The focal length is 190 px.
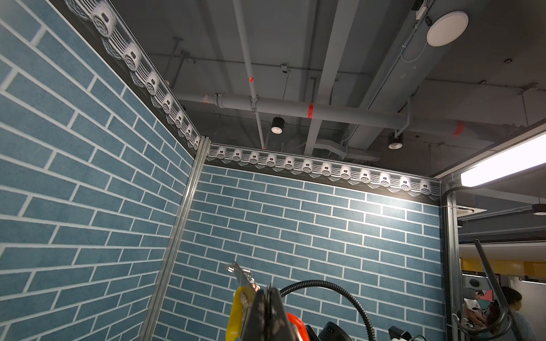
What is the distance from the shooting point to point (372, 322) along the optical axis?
0.659 m

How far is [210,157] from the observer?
879mm

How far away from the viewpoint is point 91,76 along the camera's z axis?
1.292 ft

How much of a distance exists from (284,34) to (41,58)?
247.2 centimetres

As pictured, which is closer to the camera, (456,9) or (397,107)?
(456,9)

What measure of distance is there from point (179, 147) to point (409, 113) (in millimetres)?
2368

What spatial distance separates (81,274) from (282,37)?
2.660 m

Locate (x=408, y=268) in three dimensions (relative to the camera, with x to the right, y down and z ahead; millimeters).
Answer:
(521, 280, 694)

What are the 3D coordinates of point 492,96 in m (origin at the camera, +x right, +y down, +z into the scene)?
(2.650, -0.985, 2.241)

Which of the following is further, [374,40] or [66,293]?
[374,40]

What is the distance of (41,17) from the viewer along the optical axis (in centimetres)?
30.9

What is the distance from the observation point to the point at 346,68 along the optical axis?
243.4 centimetres

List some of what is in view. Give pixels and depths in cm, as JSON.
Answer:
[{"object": "yellow tag", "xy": [236, 313], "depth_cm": 23.1}]

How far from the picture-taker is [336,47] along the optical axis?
5.803 feet

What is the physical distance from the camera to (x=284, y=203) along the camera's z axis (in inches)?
30.98

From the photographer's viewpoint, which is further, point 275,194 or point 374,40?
point 374,40

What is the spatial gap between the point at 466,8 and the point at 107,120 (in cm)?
215.0

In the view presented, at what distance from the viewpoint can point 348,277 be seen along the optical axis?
70.1 centimetres
